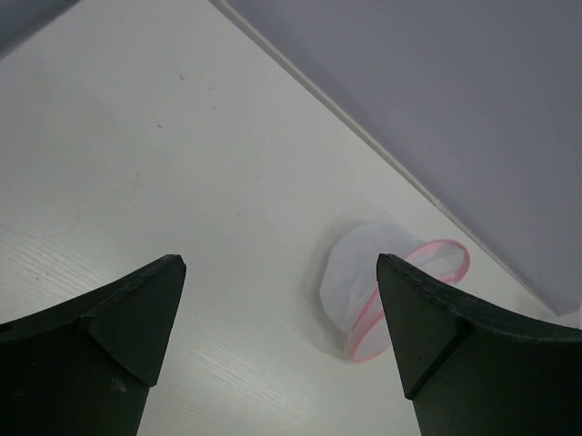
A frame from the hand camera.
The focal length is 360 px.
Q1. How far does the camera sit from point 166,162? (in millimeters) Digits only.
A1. 405

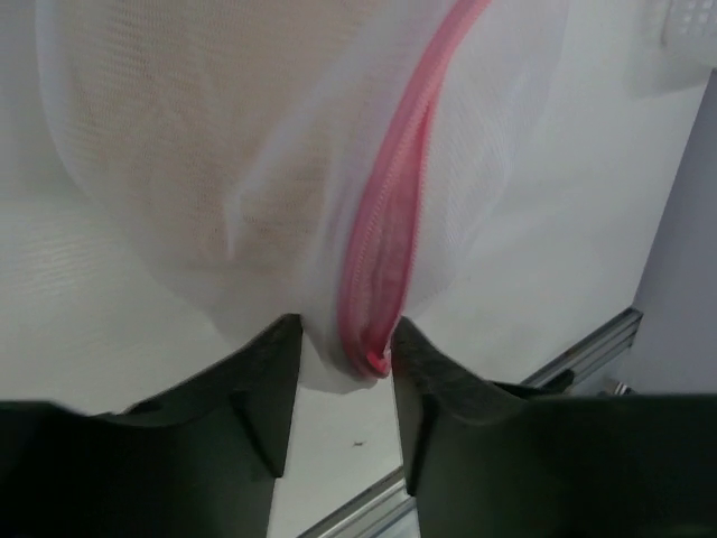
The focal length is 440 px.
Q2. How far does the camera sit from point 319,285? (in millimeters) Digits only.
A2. 143

